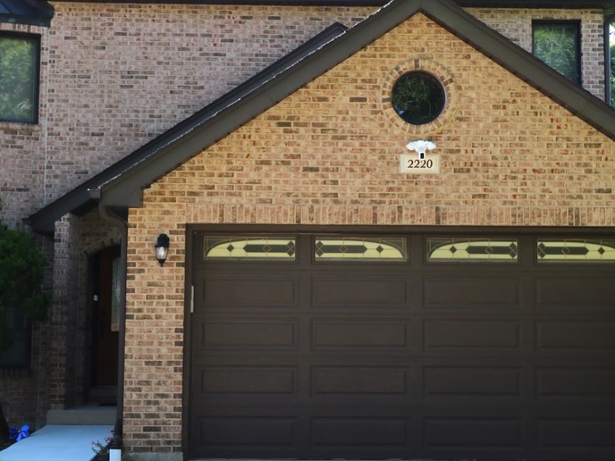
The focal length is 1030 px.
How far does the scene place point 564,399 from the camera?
36.5ft

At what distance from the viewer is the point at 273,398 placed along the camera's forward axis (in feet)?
36.5

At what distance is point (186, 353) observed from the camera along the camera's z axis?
36.2 ft

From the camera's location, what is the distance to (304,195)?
1098 centimetres

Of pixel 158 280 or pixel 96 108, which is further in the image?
pixel 96 108

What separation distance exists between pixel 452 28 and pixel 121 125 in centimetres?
599

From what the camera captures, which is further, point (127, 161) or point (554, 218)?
point (127, 161)

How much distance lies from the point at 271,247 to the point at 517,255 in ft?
8.84

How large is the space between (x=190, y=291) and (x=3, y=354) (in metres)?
4.00

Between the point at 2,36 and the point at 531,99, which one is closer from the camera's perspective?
the point at 531,99

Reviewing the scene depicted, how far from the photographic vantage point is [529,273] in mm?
11233

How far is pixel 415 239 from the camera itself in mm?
11266

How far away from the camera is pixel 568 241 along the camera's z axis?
1132 cm

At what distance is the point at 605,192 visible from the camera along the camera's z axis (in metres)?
11.1

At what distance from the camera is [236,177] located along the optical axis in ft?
36.1

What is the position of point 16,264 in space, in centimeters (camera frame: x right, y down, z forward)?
(-381, 44, 1362)

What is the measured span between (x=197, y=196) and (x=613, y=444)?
5.24 metres

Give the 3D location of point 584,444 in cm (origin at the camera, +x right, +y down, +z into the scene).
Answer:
(300, 232, 1114)

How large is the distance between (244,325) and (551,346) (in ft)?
11.0

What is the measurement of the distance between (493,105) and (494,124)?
0.67 feet

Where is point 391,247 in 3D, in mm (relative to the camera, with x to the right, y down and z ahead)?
(926, 180, 11272)
